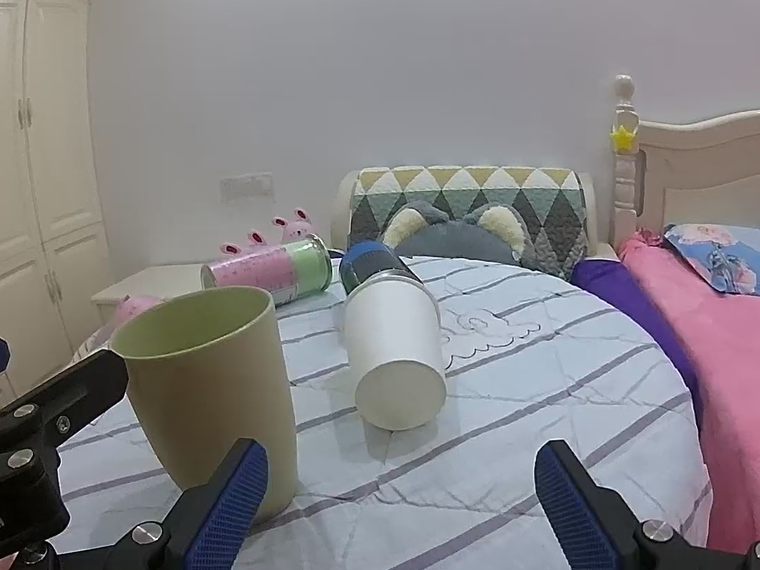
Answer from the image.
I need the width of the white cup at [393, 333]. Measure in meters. That'd be about 0.054 m.
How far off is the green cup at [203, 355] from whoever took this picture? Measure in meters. Around 0.142 m.
